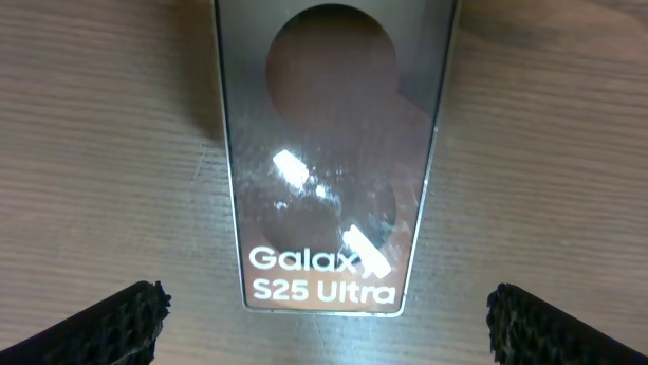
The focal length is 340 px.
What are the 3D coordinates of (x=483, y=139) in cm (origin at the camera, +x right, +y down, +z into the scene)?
(6.4, -1.7, 13.6)

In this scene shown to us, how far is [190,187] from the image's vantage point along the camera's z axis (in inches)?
5.64

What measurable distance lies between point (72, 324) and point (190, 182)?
7.9 centimetres

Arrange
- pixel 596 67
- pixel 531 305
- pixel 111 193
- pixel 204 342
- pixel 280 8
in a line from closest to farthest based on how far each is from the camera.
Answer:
pixel 531 305 < pixel 280 8 < pixel 596 67 < pixel 111 193 < pixel 204 342

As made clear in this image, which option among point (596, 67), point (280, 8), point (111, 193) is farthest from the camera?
point (111, 193)

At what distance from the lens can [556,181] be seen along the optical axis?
145 mm

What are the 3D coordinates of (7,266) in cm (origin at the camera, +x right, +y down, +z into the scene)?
(-14.7, 3.9, 16.0)

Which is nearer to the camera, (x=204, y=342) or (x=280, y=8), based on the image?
(x=280, y=8)

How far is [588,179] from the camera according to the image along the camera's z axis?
5.68 inches

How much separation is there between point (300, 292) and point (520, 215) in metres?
0.105

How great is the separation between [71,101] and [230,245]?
0.083 m

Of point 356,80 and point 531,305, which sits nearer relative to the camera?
point 531,305

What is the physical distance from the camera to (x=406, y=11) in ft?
0.338

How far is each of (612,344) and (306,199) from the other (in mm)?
96

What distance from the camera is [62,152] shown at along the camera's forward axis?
0.445ft

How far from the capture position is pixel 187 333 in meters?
0.183

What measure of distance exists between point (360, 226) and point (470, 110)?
0.062 m

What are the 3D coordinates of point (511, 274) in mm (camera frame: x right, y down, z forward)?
(93, 46, 168)

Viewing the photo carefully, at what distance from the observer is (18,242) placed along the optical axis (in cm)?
15.5

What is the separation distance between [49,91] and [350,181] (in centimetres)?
11.4

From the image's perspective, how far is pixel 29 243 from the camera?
0.155m

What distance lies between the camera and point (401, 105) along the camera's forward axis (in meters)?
0.117

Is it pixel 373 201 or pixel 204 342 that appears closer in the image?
pixel 373 201
